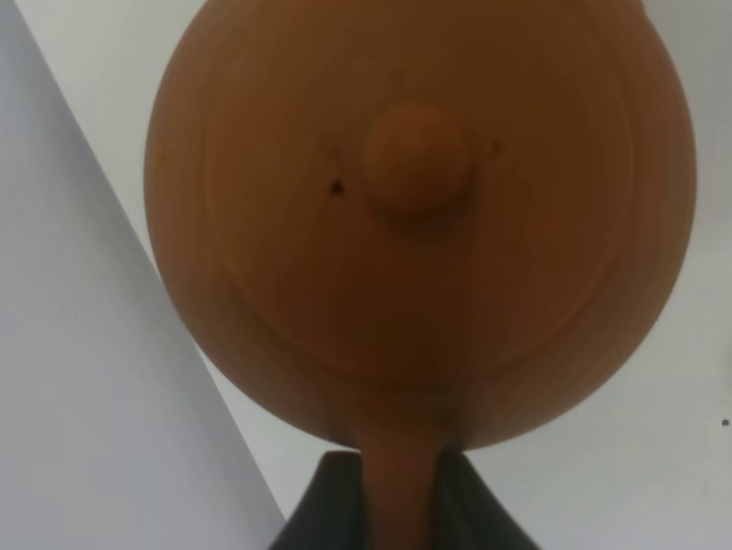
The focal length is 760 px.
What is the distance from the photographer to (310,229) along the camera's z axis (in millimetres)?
113

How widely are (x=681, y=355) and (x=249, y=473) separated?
7.28 inches

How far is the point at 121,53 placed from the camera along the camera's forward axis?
239 millimetres

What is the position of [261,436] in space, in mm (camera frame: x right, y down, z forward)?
(-41, 64, 300)

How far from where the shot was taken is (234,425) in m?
0.306

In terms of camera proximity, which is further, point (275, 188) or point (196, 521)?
point (196, 521)

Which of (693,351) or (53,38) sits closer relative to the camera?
(693,351)

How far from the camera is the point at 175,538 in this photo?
32.5 centimetres

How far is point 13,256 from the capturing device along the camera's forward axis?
0.295 meters

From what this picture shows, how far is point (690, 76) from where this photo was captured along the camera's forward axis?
0.173 meters

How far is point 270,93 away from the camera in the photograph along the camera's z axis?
0.112m

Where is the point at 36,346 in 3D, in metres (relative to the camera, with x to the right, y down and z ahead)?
(-0.131, 0.029, 0.308)

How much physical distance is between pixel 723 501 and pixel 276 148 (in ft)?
0.587

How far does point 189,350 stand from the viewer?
0.968ft

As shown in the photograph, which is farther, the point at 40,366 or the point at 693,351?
the point at 40,366

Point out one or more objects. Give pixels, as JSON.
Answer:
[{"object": "teapot", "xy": [415, 205]}]

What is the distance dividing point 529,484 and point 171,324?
0.473 ft

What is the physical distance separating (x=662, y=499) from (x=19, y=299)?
0.797 feet
